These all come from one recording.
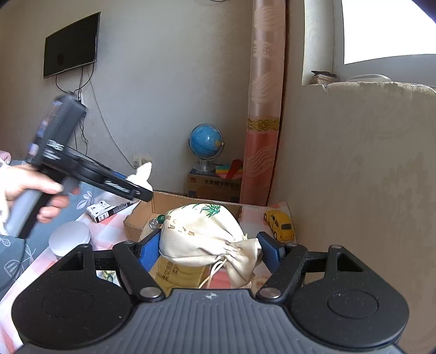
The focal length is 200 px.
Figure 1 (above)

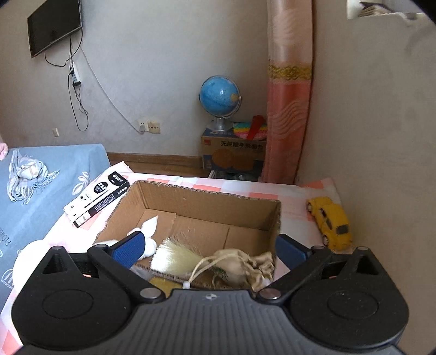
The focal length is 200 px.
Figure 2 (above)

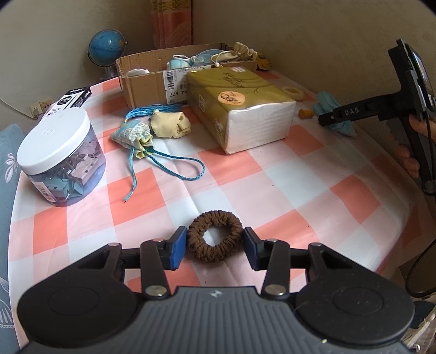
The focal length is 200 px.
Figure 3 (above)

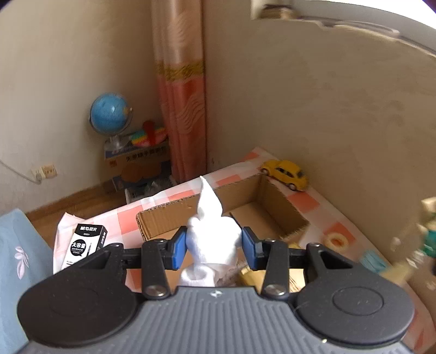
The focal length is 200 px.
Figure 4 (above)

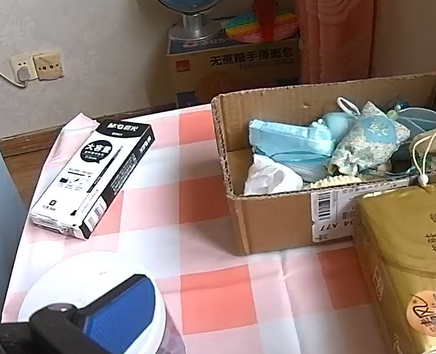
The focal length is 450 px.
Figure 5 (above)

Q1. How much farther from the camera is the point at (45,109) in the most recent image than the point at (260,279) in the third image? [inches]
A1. 49.4 in

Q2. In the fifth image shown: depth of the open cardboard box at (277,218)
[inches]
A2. 12.7 in

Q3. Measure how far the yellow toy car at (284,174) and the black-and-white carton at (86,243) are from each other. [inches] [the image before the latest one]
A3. 16.7 in

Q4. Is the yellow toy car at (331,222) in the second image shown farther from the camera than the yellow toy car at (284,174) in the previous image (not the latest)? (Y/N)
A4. N

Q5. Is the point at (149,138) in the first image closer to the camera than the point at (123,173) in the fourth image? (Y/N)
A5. N

